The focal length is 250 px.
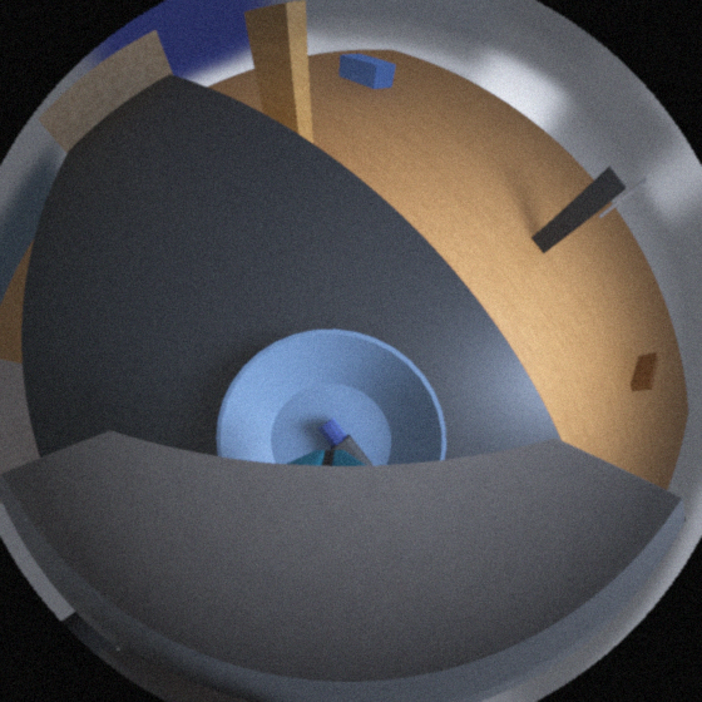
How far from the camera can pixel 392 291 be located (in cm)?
18.2

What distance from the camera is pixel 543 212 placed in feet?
4.265

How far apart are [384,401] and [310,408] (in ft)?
0.163

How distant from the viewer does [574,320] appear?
45.05 inches

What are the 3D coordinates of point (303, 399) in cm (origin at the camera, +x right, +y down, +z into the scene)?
(-3.2, 3.2, 16.1)

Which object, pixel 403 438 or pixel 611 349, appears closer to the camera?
pixel 403 438

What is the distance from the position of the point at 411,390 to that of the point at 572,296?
183.8 centimetres

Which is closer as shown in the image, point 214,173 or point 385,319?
point 385,319

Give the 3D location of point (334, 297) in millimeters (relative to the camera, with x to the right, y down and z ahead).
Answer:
(-12, -39, 179)

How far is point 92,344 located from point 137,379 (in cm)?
9.6

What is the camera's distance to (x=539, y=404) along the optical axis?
0.173m

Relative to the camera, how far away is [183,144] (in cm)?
21.4

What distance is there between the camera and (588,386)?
1072 mm

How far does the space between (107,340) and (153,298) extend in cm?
7.6

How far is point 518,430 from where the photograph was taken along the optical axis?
0.168m

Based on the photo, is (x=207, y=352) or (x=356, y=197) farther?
(x=356, y=197)

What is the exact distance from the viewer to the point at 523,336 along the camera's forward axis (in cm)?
109.5
